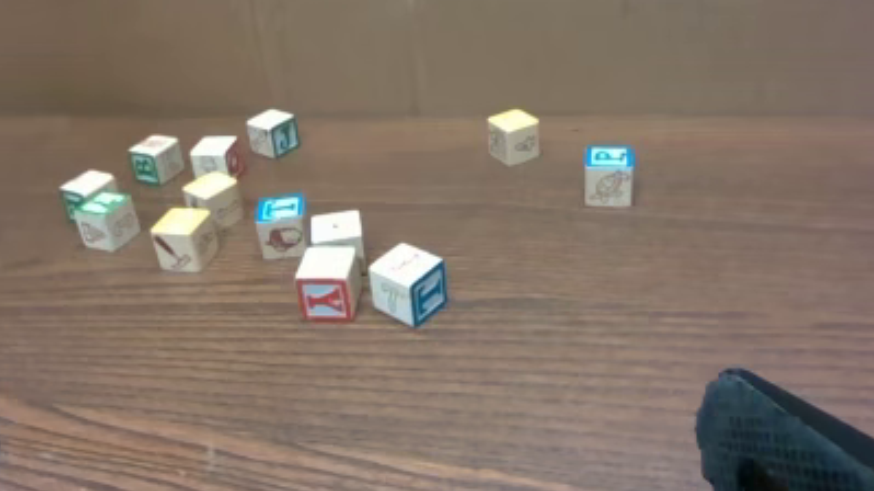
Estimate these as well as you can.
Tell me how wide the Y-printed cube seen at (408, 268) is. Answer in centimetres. I'd estimate 4.1 cm.
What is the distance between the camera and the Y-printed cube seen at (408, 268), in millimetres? I'd say 387 mm.
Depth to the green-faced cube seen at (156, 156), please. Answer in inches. Roughly 22.6 in.
